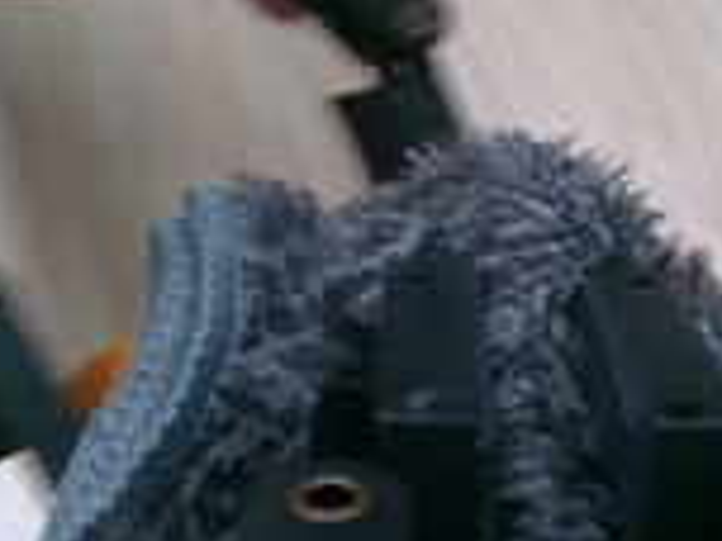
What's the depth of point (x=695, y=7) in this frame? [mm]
Point (x=695, y=7) sits about 322 mm away.
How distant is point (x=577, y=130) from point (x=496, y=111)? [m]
They're about 0.024 m apart.
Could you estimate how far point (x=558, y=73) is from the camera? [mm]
Estimated at 301 mm.
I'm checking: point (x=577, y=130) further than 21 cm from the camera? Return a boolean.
True
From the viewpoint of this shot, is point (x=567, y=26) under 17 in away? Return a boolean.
True
